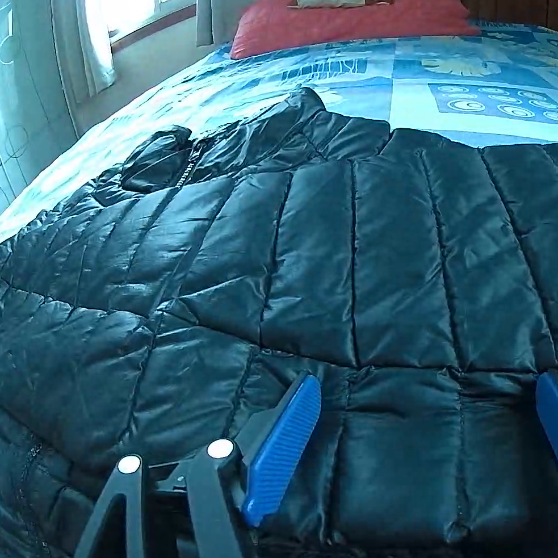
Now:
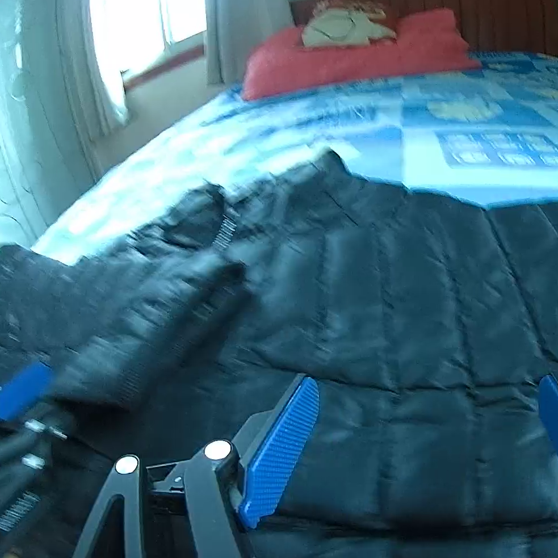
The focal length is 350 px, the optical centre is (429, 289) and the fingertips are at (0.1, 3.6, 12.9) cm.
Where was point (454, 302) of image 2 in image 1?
[440, 252]
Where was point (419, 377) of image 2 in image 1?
[389, 349]
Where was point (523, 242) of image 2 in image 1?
[525, 187]
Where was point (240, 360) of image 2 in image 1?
[168, 313]
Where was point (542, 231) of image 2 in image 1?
[548, 177]
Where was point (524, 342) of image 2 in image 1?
[527, 310]
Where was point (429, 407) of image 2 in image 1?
[401, 392]
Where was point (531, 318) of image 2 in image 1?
[534, 281]
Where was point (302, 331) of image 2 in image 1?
[250, 283]
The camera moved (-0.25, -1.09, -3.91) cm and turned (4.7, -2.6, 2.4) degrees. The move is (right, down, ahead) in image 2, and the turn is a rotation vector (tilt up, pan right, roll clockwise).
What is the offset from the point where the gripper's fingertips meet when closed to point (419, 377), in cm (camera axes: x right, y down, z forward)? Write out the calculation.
Match in image 1: (389, 349)
Lens distortion: small
Without the rotation = (389, 349) rotated by (-4.7, 2.6, -2.4) degrees = (408, 380)
Parallax in x = 408 - 419 = -11 px
Pixels from centre = 408 - 429 = -21 px
Depth = (focal length * move right - pixels from centre * move ahead) / parallax = (350 * (-0.25) - (-21) * (-3.91)) / (-11) = (-87.5 - 82.11) / (-11) = -169.61 / (-11) = 15.4 cm
Right of the camera = (x - centre x) * depth / focal length = (419 - 429) * 15.4 / 350 = -0.4 cm
Down from the camera = (y - centre y) * depth / focal length = (377 - 289) * 15.4 / 350 = 3.9 cm
Offset = (right, down, depth) - fingertips = (-0.4, 3.9, 15.4) - (0.1, 3.6, 12.9) = (-0.5, 0.3, 2.5) cm
Between the fingers? no
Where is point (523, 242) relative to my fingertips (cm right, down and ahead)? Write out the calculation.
Match in image 1: (525, 187)
Lens distortion: too large to triangulate
Depth by eye ~ 20.1 cm
Right of the camera ~ 5.6 cm
Down from the camera ~ -2.8 cm
Offset = (right, down, depth) - fingertips = (5.6, -2.8, 20.1) - (0.1, 3.6, 12.9) = (5.5, -6.4, 7.2) cm
Between the fingers? no
